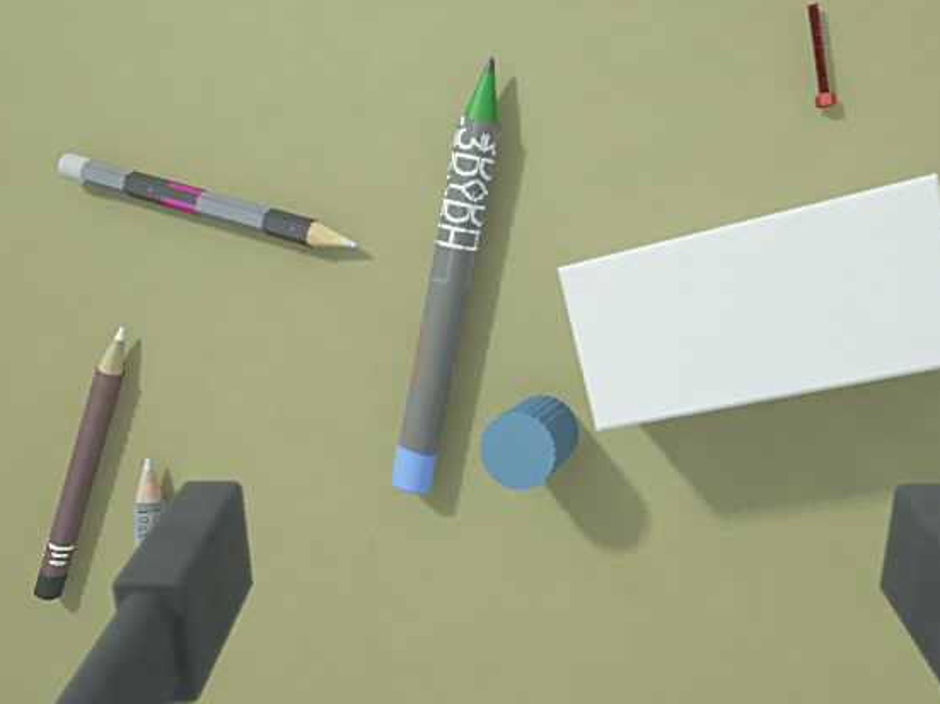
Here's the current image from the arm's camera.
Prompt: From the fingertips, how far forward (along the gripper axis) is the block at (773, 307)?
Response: 9.1 cm

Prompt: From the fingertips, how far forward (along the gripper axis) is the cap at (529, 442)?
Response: 10.9 cm

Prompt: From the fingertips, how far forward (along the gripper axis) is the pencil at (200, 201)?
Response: 17.9 cm

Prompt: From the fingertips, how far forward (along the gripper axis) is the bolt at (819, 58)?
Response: 13.6 cm

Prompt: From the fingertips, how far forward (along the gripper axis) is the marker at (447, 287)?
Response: 14.2 cm

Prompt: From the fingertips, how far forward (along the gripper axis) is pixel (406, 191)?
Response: 16.7 cm

